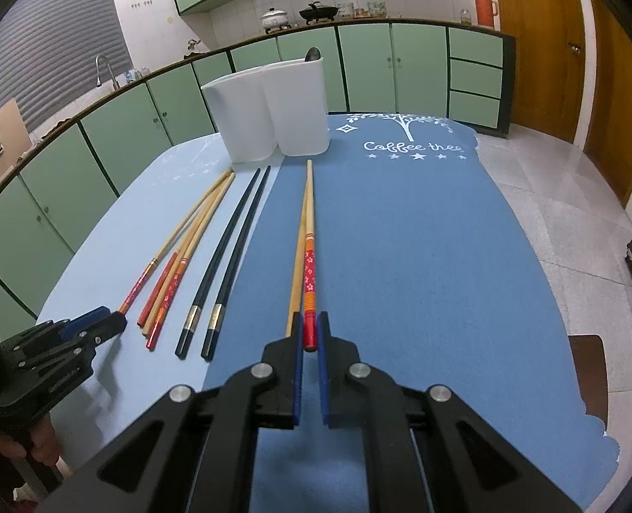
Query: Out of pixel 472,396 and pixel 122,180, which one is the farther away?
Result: pixel 122,180
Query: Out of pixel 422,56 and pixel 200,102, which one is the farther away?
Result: pixel 200,102
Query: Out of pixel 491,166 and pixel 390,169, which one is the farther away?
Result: pixel 491,166
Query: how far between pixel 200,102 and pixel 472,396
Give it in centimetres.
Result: ~207.9 centimetres
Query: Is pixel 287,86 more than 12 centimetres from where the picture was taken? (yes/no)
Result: yes
